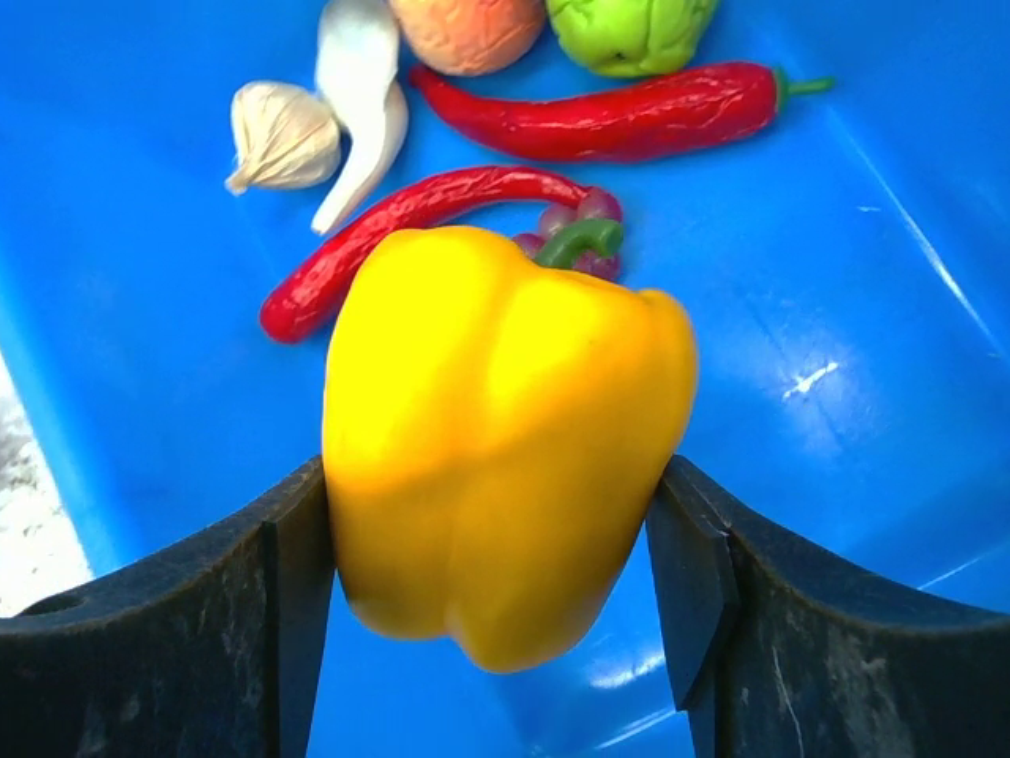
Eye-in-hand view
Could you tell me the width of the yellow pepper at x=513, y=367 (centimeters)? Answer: About 6.1 cm, judging by the image.
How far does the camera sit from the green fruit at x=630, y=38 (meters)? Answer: I'd say 0.237 m.
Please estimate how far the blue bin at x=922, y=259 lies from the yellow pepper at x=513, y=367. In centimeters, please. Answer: About 20.4 cm apart.
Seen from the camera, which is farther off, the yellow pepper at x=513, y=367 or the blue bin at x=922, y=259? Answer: The more distant is the blue bin.
